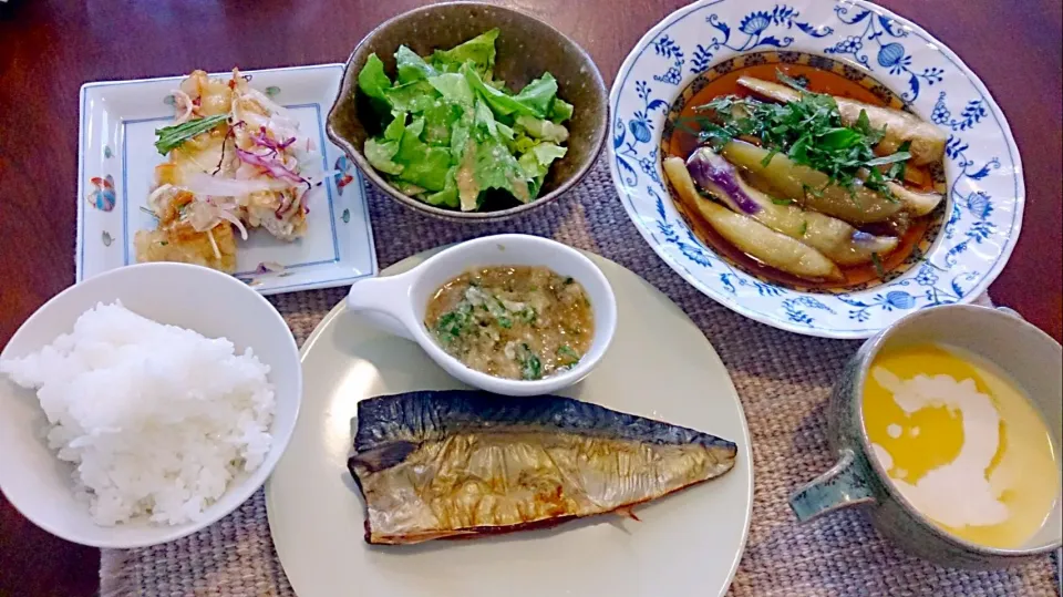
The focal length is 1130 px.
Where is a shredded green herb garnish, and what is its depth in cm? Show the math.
Pixel: (805, 136)
Edges: (697, 107), (902, 163)
Size in the image = √((902 − 697)² + (163 − 107)²) = 213 px
True size ≈ 11.4 cm
Depth = focal length × true size ÷ size in the image = 1130 × 11.4 ÷ 213 = 60.5 cm
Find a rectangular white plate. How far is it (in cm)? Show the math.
Pixel: (138, 157)
Edges: (81, 155), (367, 215)
Size in the image = √((367 − 81)² + (215 − 155)²) = 292 px
True size ≈ 14.9 cm
Depth = focal length × true size ÷ size in the image = 1130 × 14.9 ÷ 292 = 57.7 cm
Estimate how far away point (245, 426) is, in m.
0.48
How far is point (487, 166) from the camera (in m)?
0.55
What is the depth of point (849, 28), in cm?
62.6
